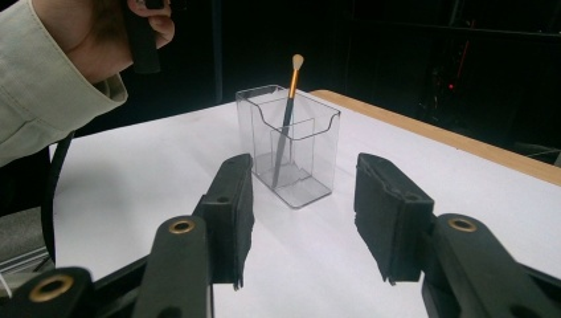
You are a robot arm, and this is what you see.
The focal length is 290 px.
Q1. Need depth of the spot at (328, 260) from the camera.
A1. approximately 0.258 m

Q2. how much further is the spot at (475, 57) than the spot at (62, 29) from the cam
A2. approximately 1.475 m

Q3. In this image, is the brush @ (287, 119) over 0.73 m away from the camera?
A3. no

Q4. Could you estimate how far the spot at (136, 249) is from the camera?
A4. approximately 0.272 m

Q5. Is the spot at (498, 292) farther from the camera than the spot at (425, 45), or is it the other way around?
A5. the spot at (425, 45)

